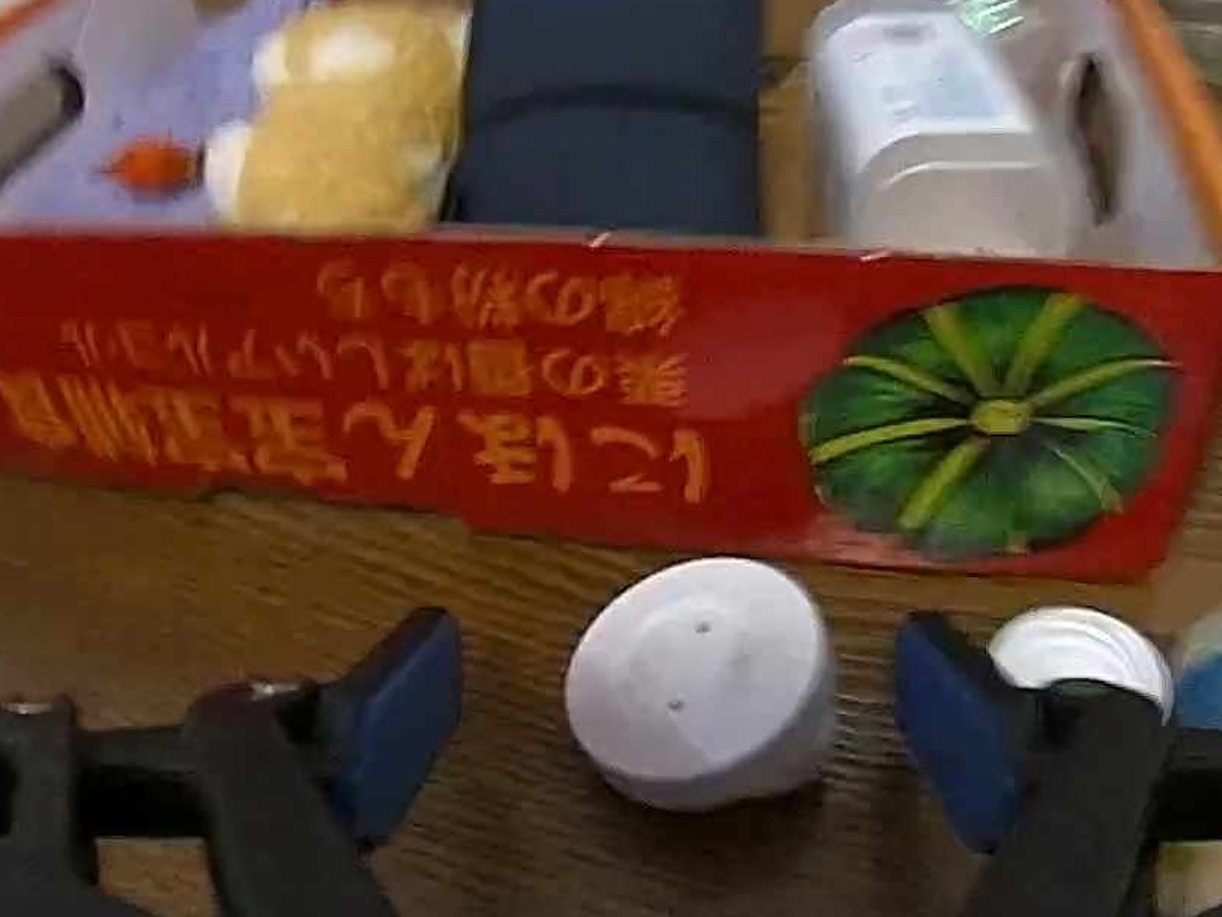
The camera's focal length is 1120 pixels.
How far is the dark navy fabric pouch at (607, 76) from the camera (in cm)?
25.6
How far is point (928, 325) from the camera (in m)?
0.160
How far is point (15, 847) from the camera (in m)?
0.061
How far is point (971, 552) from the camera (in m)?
0.190
